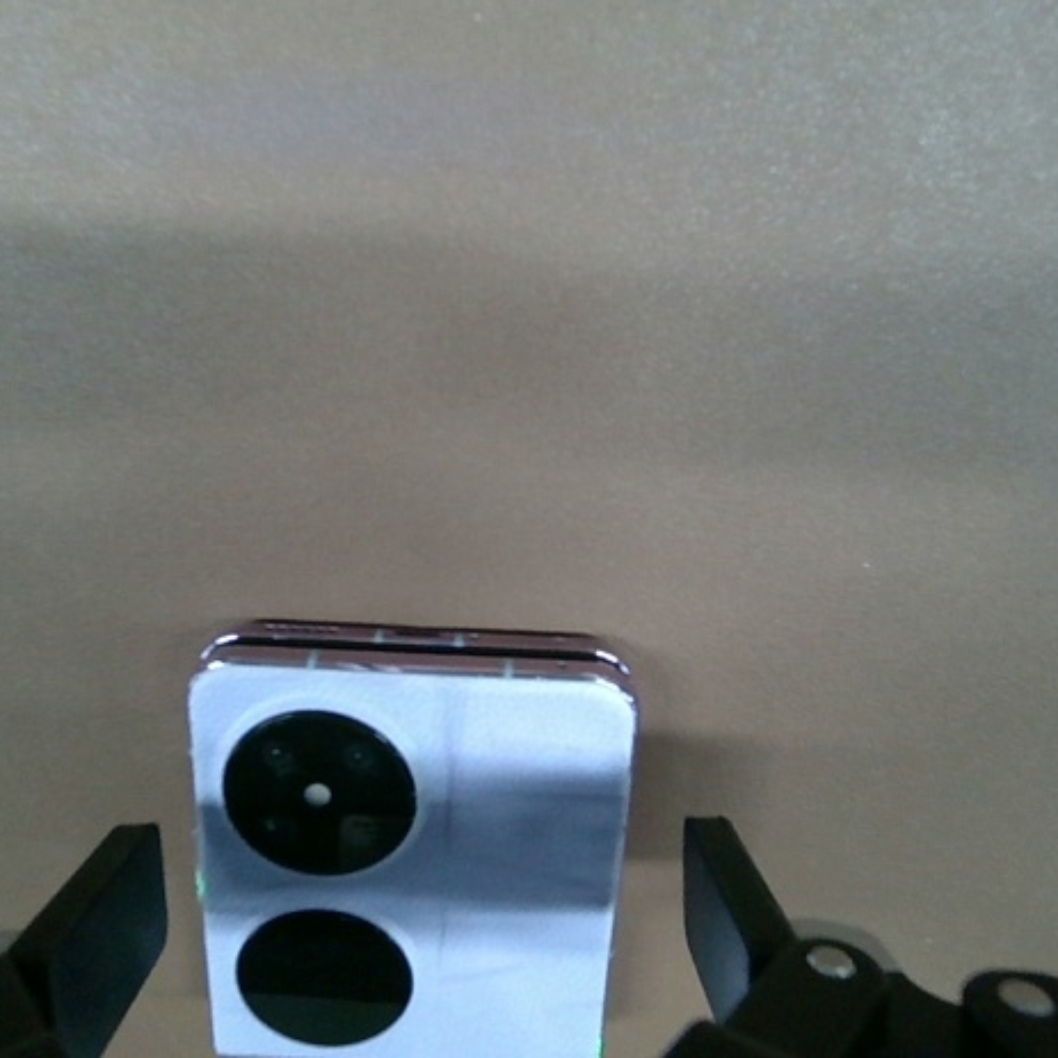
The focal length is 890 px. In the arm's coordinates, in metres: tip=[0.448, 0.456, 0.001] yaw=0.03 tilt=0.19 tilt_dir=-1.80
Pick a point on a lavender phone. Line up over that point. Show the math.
Lavender phone: at (407, 839)
Going straight down, the gripper lands at: (425, 835)
Error right in the image: about -0.001 m
Error up in the image: about 0.012 m
Image right, in the arm's axes = (cos(yaw), sin(yaw)) = (cos(0.03), sin(0.03)) = (1.000, 0.030)
Image up, in the arm's axes = (-sin(yaw), cos(yaw)) = (-0.030, 1.000)
Move = error right * image right + error up * image up = -0.001 * (1.000, 0.030) + 0.012 * (-0.030, 1.000) = (-0.001, 0.012) m
Target = tip + move = (0.448, 0.456) + (-0.001, 0.012) = (0.447, 0.468) m
Length of the move = sqrt((-0.001)^2 + 0.012^2) = 0.012 m
Lined up already (within 0.02 m)? 0.012 < 0.02, so yes
